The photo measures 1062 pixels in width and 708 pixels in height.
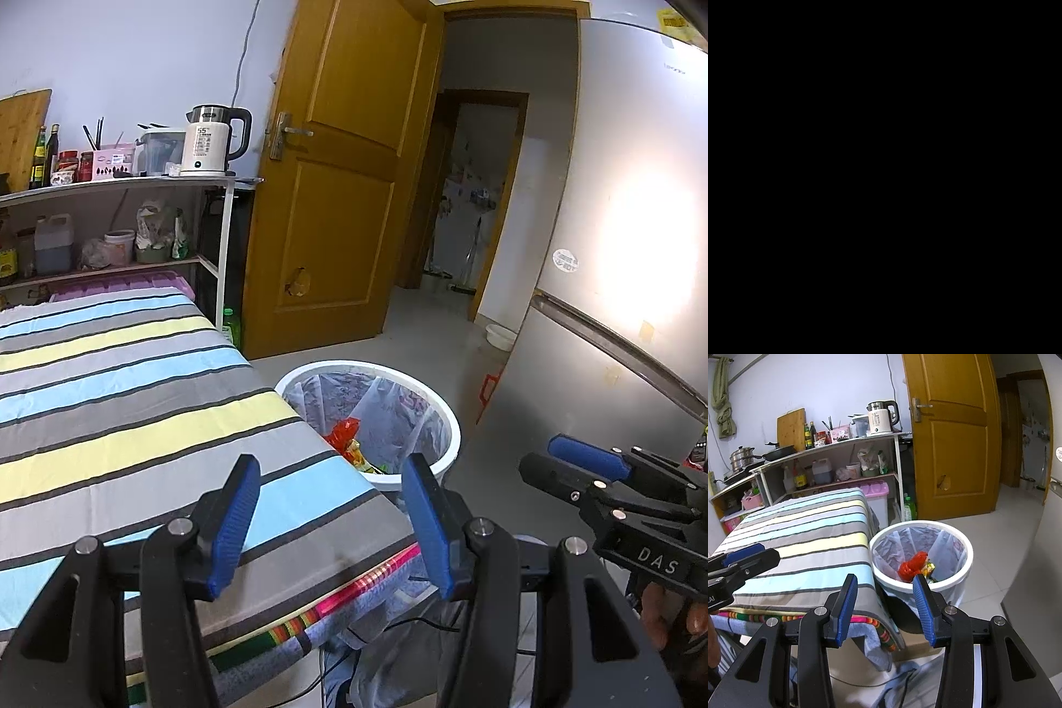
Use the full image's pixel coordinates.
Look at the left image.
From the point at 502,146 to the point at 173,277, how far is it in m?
2.961

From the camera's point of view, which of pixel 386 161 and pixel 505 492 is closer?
pixel 505 492

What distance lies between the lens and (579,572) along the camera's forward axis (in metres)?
0.054

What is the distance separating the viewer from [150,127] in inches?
30.81

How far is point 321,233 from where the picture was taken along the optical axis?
127.6 cm

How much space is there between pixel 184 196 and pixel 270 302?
58.5cm

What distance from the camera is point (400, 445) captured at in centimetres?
51.0

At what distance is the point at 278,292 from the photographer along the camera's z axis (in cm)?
127.7

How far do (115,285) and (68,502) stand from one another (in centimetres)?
110.7

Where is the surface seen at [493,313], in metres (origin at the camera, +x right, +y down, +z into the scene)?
(1.072, -0.320, 2.413)

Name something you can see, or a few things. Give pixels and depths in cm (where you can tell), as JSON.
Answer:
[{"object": "white bin", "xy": [437, 415], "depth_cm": 45.3}, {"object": "grey fridge", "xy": [661, 228]}, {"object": "bench", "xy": [62, 415], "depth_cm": 21.6}, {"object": "brown wooden door", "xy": [346, 180], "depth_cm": 121.8}, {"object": "shelf rack", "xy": [79, 191], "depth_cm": 64.1}, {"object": "kettle", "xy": [214, 139], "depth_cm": 76.5}]

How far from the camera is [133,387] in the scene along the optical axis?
0.280 meters

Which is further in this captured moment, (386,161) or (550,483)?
(386,161)

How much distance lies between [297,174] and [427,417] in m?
1.002

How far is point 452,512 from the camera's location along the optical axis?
83mm

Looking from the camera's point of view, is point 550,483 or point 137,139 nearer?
point 550,483

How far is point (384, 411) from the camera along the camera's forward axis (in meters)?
0.518

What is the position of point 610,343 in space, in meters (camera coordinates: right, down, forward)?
(0.495, -0.029, 0.506)
